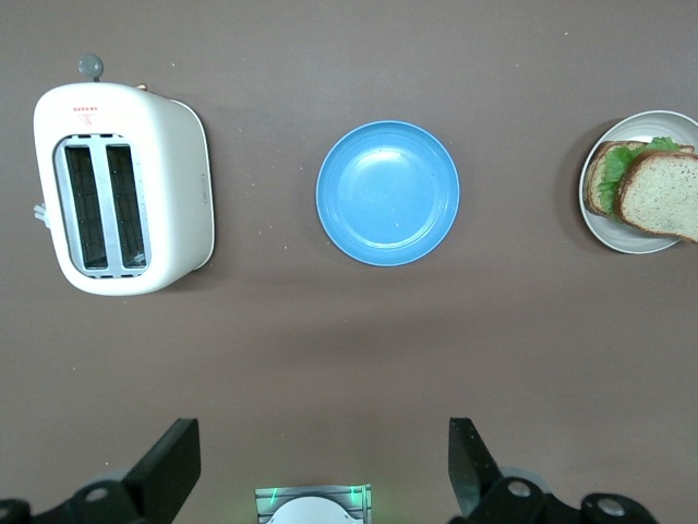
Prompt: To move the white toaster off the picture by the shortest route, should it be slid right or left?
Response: left

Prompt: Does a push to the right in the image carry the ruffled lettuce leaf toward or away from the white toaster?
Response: away from

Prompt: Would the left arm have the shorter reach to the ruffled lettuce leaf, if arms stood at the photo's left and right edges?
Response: no

